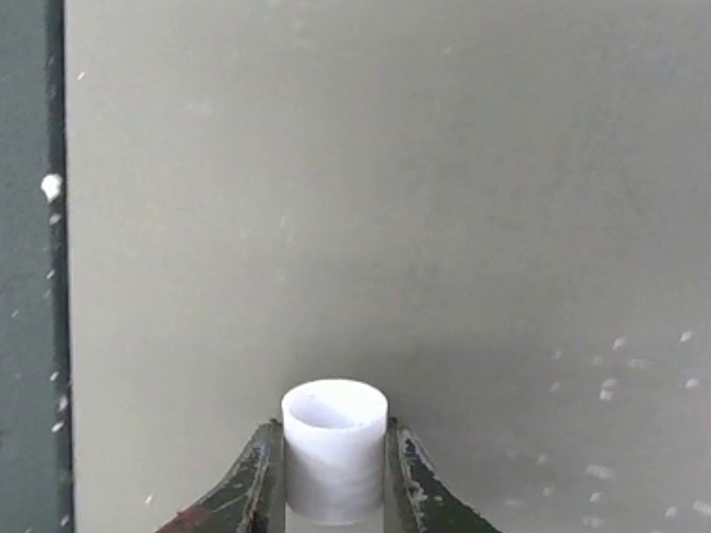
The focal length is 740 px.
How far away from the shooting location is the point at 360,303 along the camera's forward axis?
5.81 inches

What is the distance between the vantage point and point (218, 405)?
6.12 inches

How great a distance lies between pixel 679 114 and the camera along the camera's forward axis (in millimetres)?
135

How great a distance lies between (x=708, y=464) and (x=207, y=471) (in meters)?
0.109

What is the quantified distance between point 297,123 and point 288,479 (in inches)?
2.64

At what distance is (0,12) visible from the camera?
0.133 meters

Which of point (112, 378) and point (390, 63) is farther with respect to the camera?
point (112, 378)

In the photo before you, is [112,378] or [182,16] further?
[112,378]

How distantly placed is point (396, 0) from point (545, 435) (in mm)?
90

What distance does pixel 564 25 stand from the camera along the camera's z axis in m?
0.131

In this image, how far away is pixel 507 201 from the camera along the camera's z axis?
0.461ft

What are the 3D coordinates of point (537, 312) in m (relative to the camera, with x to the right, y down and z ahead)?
(0.036, 0.009, 0.146)

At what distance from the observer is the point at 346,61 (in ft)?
0.442

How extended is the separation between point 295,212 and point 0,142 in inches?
2.20

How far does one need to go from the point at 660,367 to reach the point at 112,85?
0.119 metres

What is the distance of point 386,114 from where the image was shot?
0.137 meters

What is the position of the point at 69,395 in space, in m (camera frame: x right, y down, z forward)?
(-0.061, 0.028, 0.156)

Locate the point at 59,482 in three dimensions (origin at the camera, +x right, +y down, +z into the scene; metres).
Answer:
(-0.066, 0.048, 0.161)

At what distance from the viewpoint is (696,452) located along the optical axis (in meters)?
0.154
